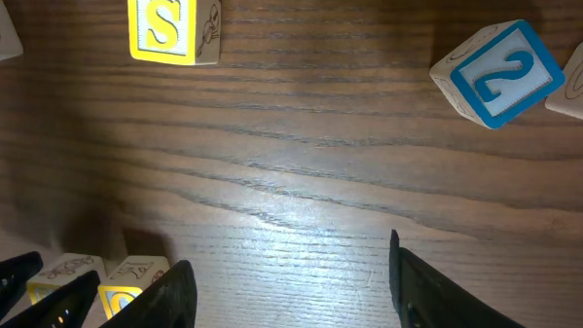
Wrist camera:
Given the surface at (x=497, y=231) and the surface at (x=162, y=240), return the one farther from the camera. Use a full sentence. Between the surface at (x=497, y=231) and the surface at (x=162, y=240), the object deeper in the scene is the surface at (x=162, y=240).
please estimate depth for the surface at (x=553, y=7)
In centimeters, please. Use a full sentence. The estimated depth of the surface at (x=553, y=7) from the camera is 13.4 centimeters.
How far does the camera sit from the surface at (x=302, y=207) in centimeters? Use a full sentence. The estimated depth of the surface at (x=302, y=207) from the camera is 18.0 centimeters.
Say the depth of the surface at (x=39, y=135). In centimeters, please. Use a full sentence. The distance from the camera to the surface at (x=39, y=135) is 18.9 centimeters.
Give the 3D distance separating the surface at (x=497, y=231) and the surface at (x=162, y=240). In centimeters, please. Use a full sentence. The 3D distance between the surface at (x=497, y=231) and the surface at (x=162, y=240) comes to 19.6 centimeters.
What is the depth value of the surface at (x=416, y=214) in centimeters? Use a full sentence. The surface at (x=416, y=214) sits 17.2 centimeters from the camera.
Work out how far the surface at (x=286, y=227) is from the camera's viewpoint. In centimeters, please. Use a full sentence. The range from the camera to the surface at (x=286, y=227) is 18.5 centimeters.
